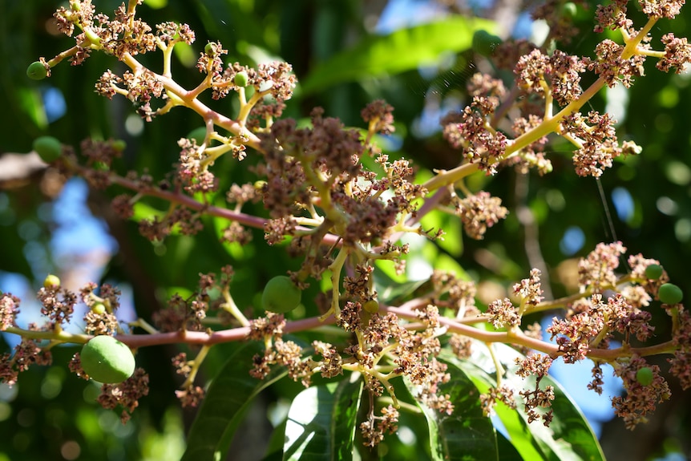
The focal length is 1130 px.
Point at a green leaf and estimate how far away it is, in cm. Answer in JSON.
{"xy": [396, 51], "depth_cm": 51.7}
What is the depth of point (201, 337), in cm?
30.9
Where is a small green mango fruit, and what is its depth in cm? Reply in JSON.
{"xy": [107, 360], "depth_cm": 28.4}
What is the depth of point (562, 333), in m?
0.286
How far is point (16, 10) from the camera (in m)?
0.499
